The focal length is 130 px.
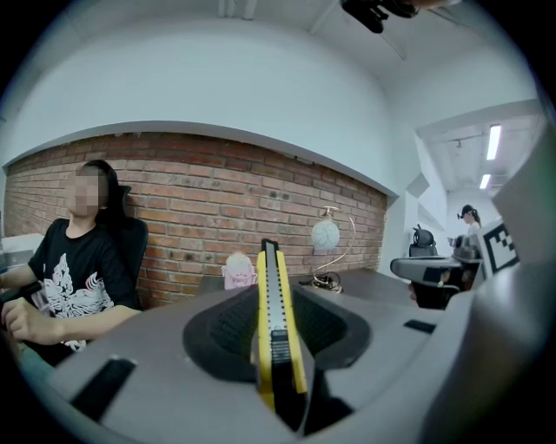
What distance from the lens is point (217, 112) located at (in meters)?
0.415

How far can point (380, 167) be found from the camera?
2.606ft

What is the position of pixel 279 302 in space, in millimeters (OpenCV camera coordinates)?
(2, 68, 100)

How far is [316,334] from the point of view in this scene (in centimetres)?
6.8

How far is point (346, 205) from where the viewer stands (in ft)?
2.765

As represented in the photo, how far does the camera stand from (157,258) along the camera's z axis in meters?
0.482

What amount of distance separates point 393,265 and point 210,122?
0.686 metres

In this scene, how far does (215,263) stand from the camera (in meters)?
0.580

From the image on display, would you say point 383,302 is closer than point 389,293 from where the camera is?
Yes

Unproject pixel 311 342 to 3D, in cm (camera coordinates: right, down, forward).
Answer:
(2.4, 8.4, 7.0)

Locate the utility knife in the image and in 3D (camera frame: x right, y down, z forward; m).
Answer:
(275,326), at (-0.001, 0.083, 0.088)

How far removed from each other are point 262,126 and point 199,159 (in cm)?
32.9

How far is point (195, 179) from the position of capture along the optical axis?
0.532m

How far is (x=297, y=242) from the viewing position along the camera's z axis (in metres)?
0.723

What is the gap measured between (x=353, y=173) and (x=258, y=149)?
0.600 metres

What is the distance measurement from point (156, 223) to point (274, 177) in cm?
62.0

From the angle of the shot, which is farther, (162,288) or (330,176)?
(330,176)
